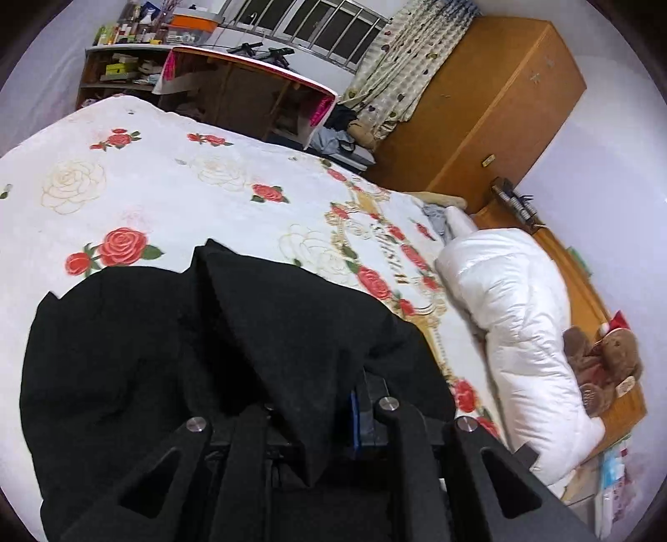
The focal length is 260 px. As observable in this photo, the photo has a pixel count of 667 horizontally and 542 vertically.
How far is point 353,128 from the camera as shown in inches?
53.18

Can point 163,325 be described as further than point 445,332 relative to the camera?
No

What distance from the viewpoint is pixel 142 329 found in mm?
221

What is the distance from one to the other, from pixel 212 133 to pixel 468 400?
113.9 cm

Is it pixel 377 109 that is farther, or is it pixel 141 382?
pixel 377 109

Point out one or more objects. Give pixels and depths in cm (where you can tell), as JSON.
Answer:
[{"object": "wooden wardrobe", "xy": [499, 105], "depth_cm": 82.3}, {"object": "rolled white duvet", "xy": [509, 300], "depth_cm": 56.2}, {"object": "large black garment", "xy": [167, 333], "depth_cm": 24.0}, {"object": "cluttered shelf", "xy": [120, 71]}, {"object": "desk", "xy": [249, 95], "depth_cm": 111.1}, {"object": "rose-patterned bed sheet", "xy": [167, 187], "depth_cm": 44.8}]

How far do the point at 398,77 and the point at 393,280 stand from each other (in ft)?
5.065

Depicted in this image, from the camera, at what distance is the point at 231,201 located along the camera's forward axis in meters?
0.529

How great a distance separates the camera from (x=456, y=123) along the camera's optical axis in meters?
1.049

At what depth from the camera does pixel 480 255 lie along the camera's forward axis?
2.298 feet

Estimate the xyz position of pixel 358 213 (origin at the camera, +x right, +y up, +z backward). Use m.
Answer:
(0.098, 0.247, -0.836)

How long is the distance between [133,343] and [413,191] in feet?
4.594

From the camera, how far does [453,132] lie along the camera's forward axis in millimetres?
1065

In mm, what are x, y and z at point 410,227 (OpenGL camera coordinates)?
(334, 247, -1008)

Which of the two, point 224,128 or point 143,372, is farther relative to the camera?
point 224,128

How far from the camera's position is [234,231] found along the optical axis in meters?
0.472

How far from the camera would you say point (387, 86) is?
1.312m

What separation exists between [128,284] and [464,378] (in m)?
0.688
